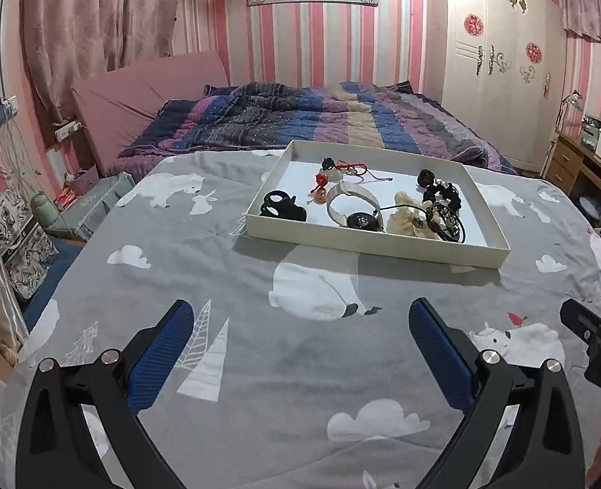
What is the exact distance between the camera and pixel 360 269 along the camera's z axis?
282 millimetres

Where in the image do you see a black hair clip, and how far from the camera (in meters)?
(283, 208), 0.314 meters

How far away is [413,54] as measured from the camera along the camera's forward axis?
206.7 cm

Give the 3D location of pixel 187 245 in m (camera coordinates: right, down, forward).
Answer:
(-0.140, 0.003, 0.307)

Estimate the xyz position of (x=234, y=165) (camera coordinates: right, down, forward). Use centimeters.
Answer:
(-12.0, -14.2, 45.3)

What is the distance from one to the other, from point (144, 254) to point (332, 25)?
285.4 cm

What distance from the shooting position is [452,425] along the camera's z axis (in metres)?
0.151

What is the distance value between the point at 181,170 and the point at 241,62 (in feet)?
8.791

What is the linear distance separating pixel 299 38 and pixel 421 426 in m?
3.008

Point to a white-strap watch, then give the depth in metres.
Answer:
(353,208), 0.362 metres

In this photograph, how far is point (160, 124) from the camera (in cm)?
134.1

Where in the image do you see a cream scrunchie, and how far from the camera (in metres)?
(406, 217), 0.309 metres

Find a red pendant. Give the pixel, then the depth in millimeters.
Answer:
(321, 183), 378 millimeters

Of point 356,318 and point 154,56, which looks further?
point 154,56

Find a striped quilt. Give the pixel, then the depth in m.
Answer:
[321, 119], 1.348 m

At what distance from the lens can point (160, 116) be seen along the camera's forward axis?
4.551ft

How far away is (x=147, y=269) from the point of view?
10.87 inches

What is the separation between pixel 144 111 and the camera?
1.347 meters

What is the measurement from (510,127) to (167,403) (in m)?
3.096

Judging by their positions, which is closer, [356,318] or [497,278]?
[356,318]

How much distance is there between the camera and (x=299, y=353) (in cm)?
21.2

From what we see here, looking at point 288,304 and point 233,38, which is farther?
point 233,38

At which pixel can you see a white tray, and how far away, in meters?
(374, 245), 0.284 meters
